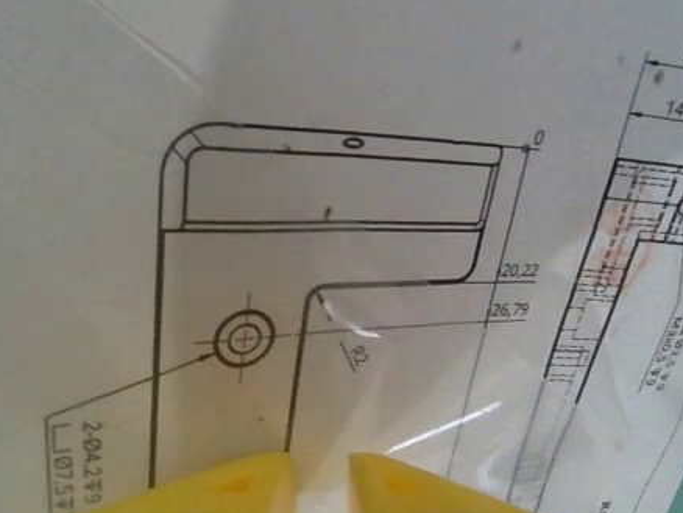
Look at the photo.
closer to camera: the surface at (516, 250) or the surface at (220, 122)? Tell me briefly. Answer: I'd say the surface at (220, 122).
how far away is the surface at (471, 226) from the camera in this shot
Measure in mm. Tell me briefly. Answer: It's roughly 87 millimeters from the lens.
In terms of distance to the camera, which is greater: the drawing sheet at (52, 234) or the surface at (630, 21)? Tell me briefly. Answer: It's the surface at (630, 21).
